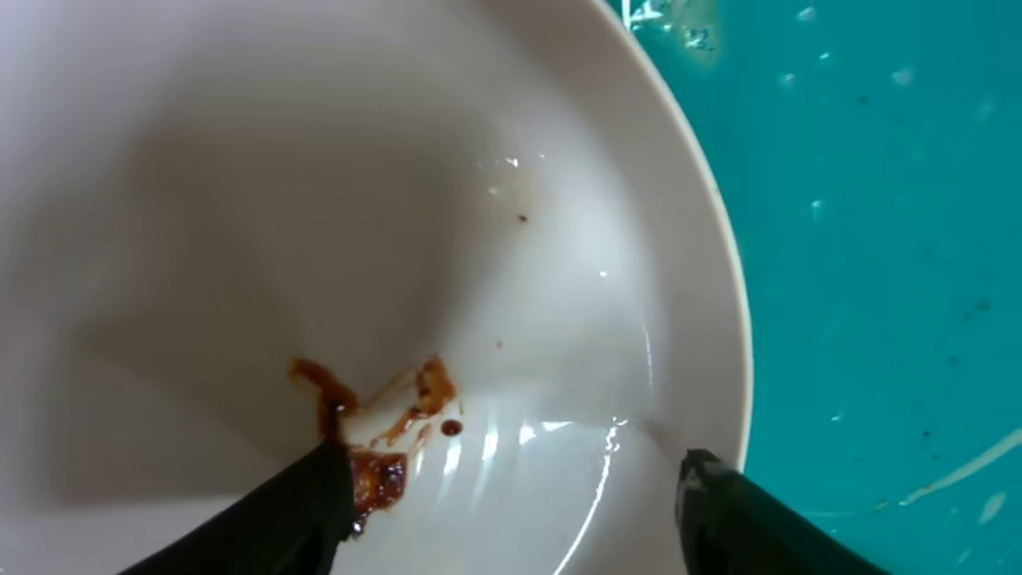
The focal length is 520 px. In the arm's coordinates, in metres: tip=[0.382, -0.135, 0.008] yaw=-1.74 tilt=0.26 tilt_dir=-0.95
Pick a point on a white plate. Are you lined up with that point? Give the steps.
White plate: at (400, 208)
Where the gripper would land: (499, 445)
Offset right in the picture ≈ -0.018 m
Offset up in the picture ≈ 0.047 m
Picture right, in the arm's axes = (cos(yaw), sin(yaw)) = (cos(-1.74), sin(-1.74)) = (-0.168, -0.986)
Picture up, in the arm's axes = (-sin(yaw), cos(yaw)) = (0.986, -0.168)
Move = offset right × picture right + offset up × picture up = -0.018 × (-0.168, -0.986) + 0.047 × (0.986, -0.168) = (0.049, 0.010) m
Goal = tip + move = (0.382, -0.135) + (0.049, 0.010) = (0.431, -0.125) m
Length of the move = √(0.049² + 0.010²) = 0.050 m
Lined up (within 0.02 m)? 0.050 ≥ 0.02, so no
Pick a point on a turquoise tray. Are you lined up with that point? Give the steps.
Turquoise tray: at (895, 240)
Where the gripper would land: (499, 445)
Offset right in the picture ≈ 0.086 m
Offset up in the picture ≈ 0.039 m
Picture right, in the arm's axes = (cos(yaw), sin(yaw)) = (cos(-1.74), sin(-1.74)) = (-0.168, -0.986)
Picture up, in the arm's axes = (-sin(yaw), cos(yaw)) = (0.986, -0.168)
Move = offset right × picture right + offset up × picture up = 0.086 × (-0.168, -0.986) + 0.039 × (0.986, -0.168) = (0.024, -0.091) m
Goal = tip + move = (0.382, -0.135) + (0.024, -0.091) = (0.406, -0.226) m
Length of the move = √(0.024² + (-0.091)²) = 0.094 m
Lined up (within 0.02 m)? 0.094 ≥ 0.02, so no
